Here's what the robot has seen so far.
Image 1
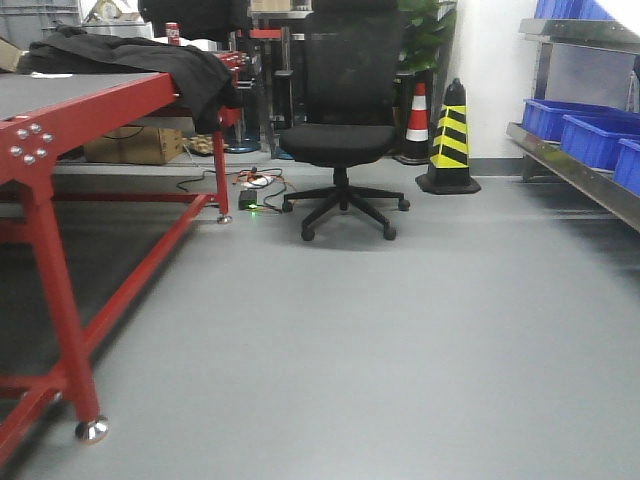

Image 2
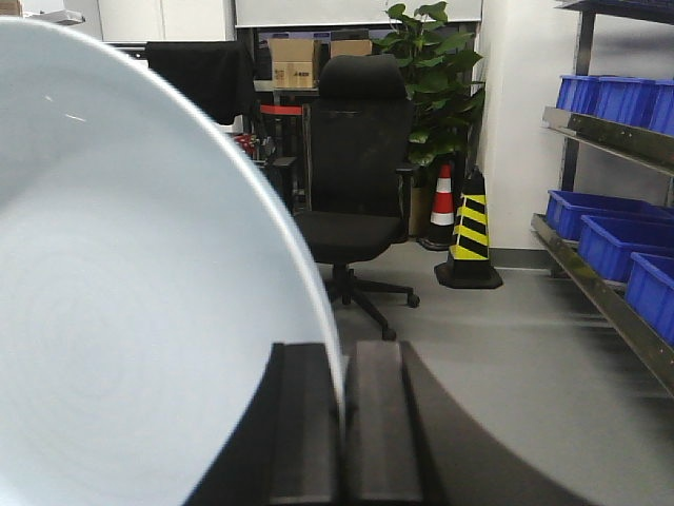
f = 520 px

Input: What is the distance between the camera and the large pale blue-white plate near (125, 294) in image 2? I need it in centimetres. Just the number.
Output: 15.7
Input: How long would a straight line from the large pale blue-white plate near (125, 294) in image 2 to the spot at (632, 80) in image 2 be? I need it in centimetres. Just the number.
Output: 196.4
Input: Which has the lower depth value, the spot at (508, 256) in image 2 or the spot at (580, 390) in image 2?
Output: spot at (580, 390) in image 2
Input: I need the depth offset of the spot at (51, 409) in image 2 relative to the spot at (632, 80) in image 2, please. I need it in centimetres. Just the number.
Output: -157.2
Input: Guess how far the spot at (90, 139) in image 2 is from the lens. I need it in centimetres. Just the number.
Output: 15.0
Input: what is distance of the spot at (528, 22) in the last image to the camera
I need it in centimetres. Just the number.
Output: 261.5
